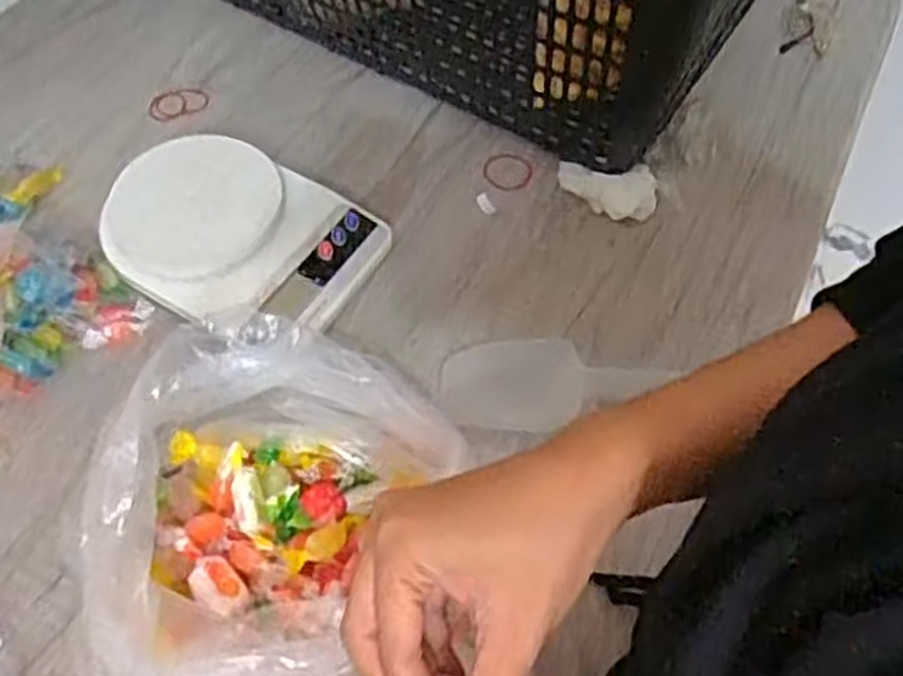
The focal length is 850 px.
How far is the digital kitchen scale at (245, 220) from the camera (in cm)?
57.4
